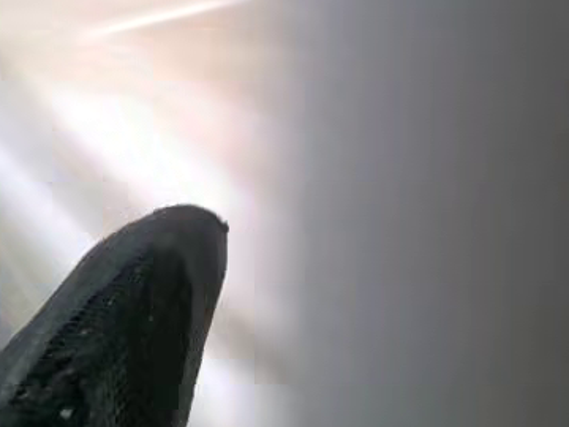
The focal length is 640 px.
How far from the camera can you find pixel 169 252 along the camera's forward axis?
0.084 meters

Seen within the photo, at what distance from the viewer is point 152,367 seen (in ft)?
0.253

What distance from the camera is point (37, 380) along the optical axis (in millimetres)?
66

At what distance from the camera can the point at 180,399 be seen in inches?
3.32

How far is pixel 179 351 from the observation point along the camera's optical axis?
8.4 cm

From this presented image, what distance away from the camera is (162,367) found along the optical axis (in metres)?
0.079

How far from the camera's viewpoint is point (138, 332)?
0.245 feet

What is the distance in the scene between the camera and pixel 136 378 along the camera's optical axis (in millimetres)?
74

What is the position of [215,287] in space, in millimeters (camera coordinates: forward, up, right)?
(95, -10, -9)

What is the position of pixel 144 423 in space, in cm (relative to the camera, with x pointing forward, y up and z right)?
(7.6, -2.3, -1.5)

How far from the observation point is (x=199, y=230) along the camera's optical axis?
9.2cm
